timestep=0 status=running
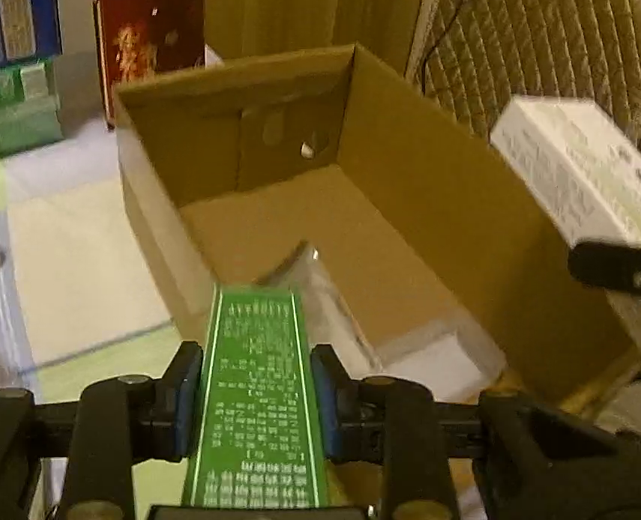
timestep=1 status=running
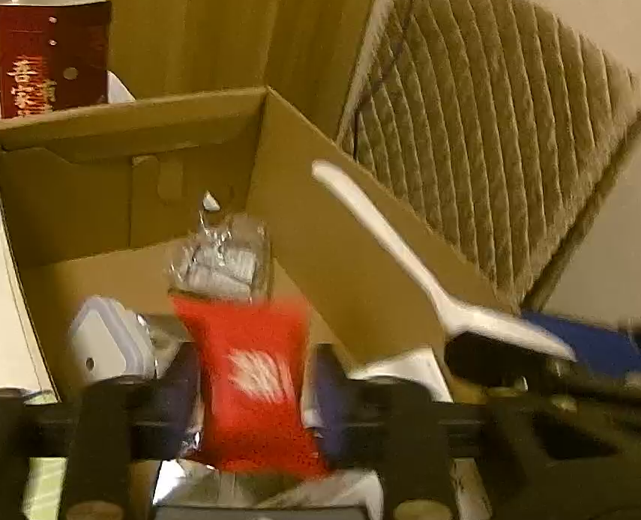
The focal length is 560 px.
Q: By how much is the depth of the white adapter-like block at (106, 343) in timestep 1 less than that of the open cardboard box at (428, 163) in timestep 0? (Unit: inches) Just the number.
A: 5.2
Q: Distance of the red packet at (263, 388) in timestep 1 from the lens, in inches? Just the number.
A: 5.7
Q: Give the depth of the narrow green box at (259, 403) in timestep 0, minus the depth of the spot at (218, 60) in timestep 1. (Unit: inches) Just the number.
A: -26.1
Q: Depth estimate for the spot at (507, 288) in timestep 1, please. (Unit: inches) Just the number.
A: 28.9
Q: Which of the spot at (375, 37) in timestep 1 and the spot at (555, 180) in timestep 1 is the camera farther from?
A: spot at (375, 37) in timestep 1
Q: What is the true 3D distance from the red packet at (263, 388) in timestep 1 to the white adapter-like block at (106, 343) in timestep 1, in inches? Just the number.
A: 7.3
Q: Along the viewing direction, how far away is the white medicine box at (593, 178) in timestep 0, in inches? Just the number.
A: 8.2
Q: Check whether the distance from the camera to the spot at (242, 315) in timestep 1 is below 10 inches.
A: yes
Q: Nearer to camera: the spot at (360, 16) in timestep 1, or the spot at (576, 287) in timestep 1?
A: spot at (576, 287) in timestep 1
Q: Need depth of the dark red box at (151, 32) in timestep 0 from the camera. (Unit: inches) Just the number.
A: 18.3
